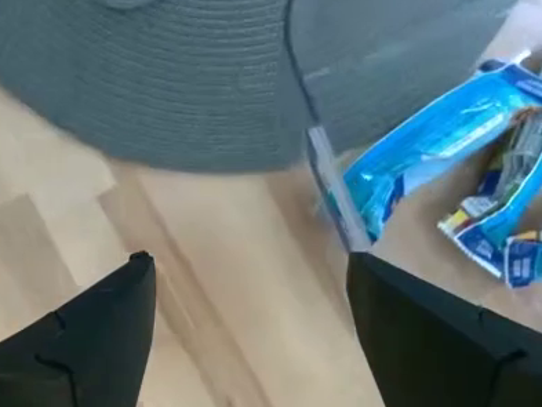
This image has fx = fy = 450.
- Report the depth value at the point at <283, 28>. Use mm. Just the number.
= 246
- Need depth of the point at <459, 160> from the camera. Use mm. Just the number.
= 255
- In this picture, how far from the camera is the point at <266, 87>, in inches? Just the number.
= 9.6
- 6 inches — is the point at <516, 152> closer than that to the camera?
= no
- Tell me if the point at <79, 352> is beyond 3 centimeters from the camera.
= yes
